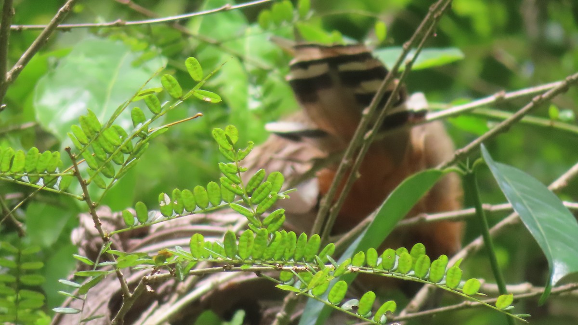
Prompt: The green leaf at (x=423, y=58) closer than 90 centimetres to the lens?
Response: yes

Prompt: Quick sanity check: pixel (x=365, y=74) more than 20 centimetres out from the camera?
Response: yes

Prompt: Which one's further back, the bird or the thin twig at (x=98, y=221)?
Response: the bird

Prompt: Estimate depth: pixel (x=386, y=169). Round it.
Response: 65 centimetres

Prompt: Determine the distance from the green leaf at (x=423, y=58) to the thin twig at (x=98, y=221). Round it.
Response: 35 centimetres

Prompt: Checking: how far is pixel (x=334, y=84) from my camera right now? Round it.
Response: 57 centimetres

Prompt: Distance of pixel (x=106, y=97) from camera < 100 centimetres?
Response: yes

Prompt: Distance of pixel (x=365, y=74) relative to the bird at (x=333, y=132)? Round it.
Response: 7 centimetres

